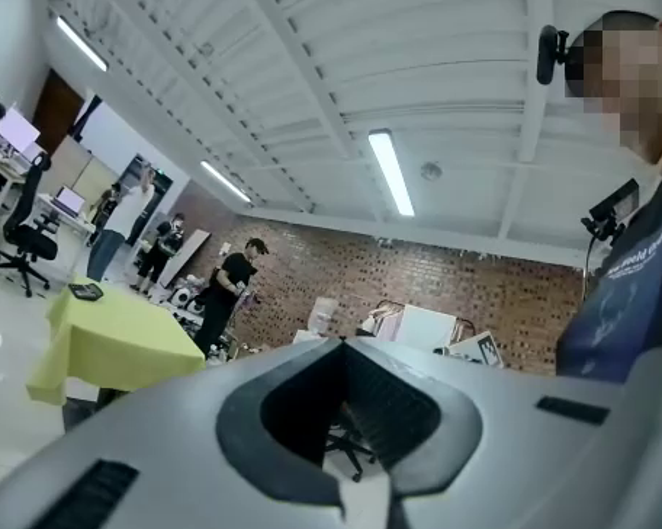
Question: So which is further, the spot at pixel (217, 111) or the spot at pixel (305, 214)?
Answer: The spot at pixel (305, 214)

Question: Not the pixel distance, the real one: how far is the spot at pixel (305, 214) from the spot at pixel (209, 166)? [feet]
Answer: 6.8 feet

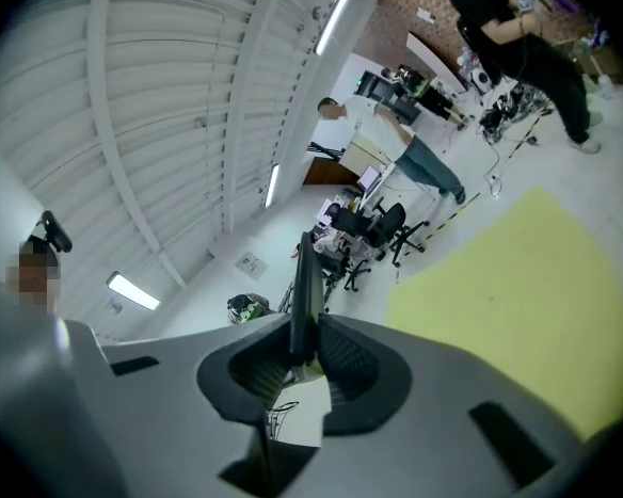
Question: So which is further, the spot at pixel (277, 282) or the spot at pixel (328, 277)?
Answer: The spot at pixel (277, 282)

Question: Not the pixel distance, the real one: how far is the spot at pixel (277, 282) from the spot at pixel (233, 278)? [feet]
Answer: 3.4 feet

